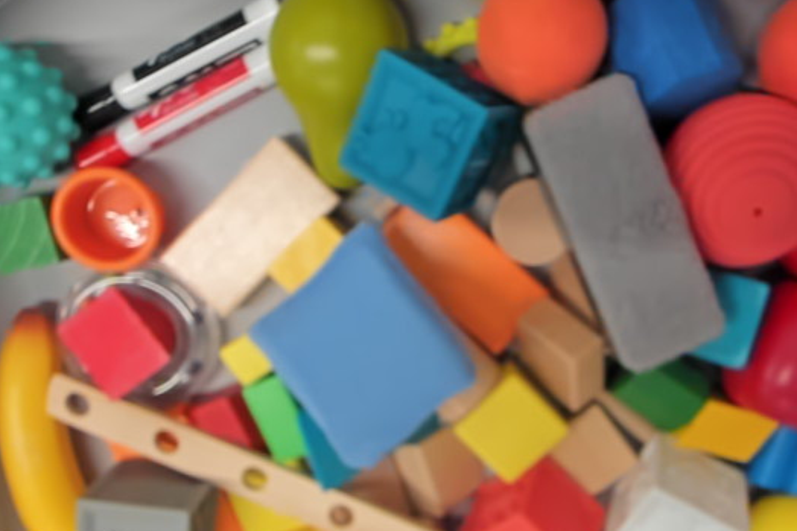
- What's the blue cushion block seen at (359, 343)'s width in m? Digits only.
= 0.076
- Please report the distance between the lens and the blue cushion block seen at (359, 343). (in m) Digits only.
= 0.350
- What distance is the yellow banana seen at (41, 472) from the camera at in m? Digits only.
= 0.418
